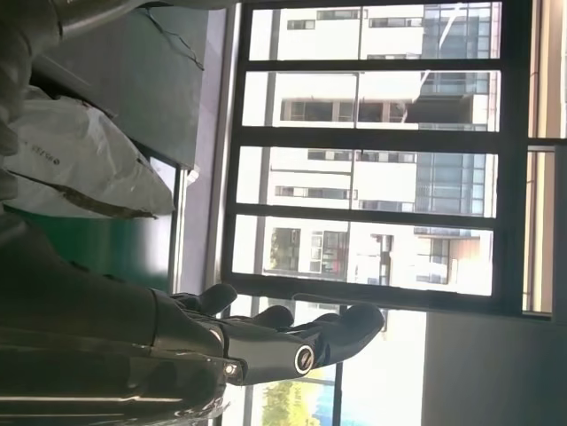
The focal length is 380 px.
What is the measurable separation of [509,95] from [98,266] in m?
2.486

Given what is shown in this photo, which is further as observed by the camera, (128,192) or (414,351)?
(414,351)

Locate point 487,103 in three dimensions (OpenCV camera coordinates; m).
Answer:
(1.234, -0.661, 2.315)

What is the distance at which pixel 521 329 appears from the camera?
203.1 centimetres

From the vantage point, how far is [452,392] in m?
2.088

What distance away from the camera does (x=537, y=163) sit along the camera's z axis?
2.179 meters

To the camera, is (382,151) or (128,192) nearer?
(128,192)

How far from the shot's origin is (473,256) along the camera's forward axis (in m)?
2.237

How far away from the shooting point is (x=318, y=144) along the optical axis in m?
2.613

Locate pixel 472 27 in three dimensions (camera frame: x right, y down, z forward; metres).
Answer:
(1.178, -1.151, 2.387)

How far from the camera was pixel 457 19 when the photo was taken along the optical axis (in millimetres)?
2421

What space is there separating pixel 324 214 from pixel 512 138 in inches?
47.14

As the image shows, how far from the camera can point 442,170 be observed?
2351mm

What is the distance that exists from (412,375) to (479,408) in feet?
1.204

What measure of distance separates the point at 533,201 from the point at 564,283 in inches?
18.41

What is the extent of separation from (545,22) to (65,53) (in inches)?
107.38

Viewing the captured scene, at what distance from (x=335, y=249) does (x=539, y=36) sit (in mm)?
1749

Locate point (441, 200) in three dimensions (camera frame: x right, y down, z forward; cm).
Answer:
(96.3, -7.7, 233.4)

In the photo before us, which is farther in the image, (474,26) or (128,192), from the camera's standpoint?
(474,26)

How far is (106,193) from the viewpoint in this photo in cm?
43.6

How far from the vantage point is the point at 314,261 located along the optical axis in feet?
8.286
